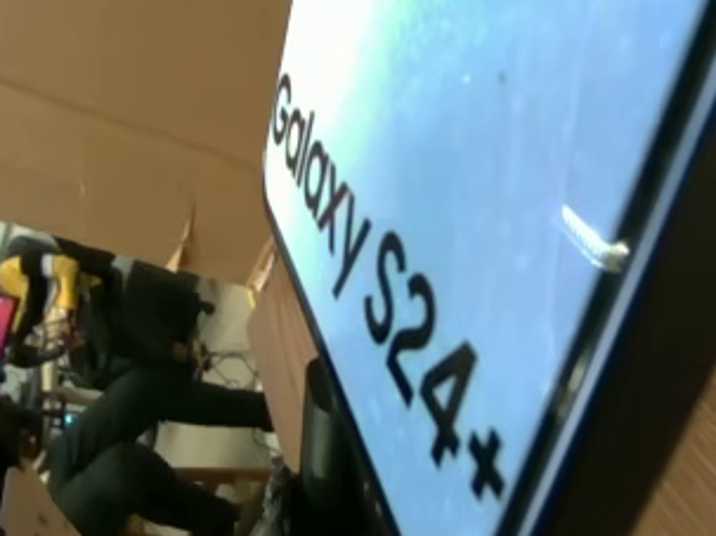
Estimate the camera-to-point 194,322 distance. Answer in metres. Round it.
3.4 meters

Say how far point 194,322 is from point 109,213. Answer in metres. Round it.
2.7 meters

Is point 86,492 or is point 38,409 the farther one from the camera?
Point 38,409

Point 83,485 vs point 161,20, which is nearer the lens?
Point 161,20

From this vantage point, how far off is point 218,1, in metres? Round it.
0.7 meters

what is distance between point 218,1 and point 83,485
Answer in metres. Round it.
1.3 meters

